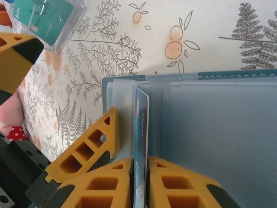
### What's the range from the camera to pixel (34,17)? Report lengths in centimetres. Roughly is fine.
20

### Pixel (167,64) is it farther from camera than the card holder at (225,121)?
yep

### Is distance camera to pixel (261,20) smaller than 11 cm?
yep

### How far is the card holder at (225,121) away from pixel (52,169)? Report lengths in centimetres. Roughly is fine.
10

